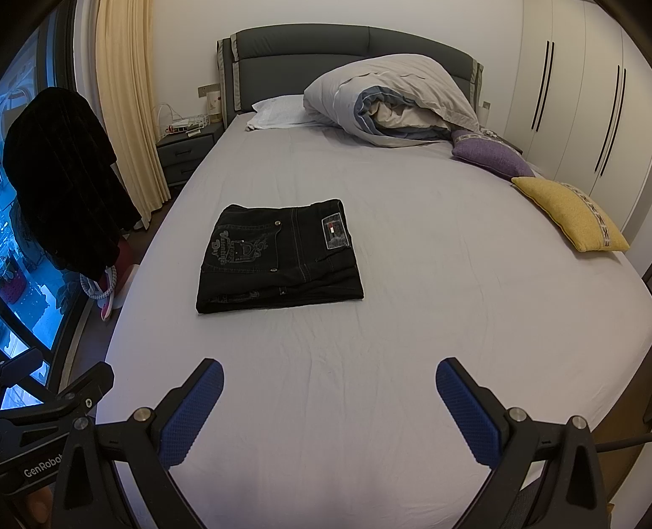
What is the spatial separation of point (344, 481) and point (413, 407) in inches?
5.84

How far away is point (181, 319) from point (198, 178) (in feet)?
2.172

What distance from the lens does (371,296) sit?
0.475 meters

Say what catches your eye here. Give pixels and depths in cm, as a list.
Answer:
- pants [278, 257]: 51.3 cm
- bed [413, 329]: 42.2 cm

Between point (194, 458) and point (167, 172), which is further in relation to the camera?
point (167, 172)

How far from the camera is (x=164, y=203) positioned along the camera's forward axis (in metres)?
1.889

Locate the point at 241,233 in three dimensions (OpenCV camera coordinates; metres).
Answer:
(-0.191, -0.071, 0.563)

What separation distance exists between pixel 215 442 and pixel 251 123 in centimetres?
160.8

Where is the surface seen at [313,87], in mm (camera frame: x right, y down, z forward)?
(-73, -996, 1195)

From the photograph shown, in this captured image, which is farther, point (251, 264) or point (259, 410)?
point (251, 264)

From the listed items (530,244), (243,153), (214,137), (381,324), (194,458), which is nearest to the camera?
(194,458)

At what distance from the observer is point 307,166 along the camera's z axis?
2.914ft

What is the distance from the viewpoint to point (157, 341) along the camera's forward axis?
390 mm

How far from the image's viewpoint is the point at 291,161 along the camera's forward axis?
0.931 meters

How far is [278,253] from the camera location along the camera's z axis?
52.1cm

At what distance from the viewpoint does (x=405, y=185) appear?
79.5 centimetres

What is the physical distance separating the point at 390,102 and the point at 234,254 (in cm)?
106.4

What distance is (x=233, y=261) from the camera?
0.499 m
